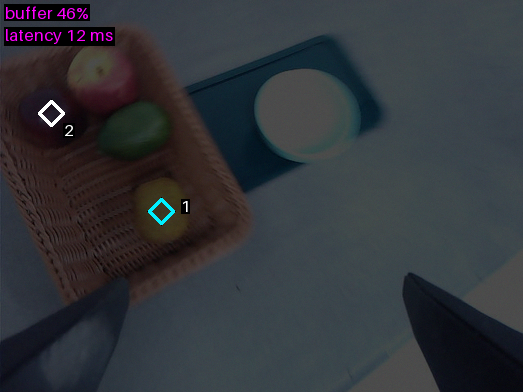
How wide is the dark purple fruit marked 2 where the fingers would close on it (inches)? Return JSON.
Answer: {"value_in": 2.1}
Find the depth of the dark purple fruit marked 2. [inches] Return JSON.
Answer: {"value_in": 15.1}
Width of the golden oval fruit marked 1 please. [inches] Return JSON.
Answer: {"value_in": 2.2}
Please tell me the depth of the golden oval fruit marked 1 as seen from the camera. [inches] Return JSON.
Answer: {"value_in": 15.1}
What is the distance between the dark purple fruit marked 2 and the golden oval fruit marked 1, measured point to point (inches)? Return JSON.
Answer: {"value_in": 5.9}
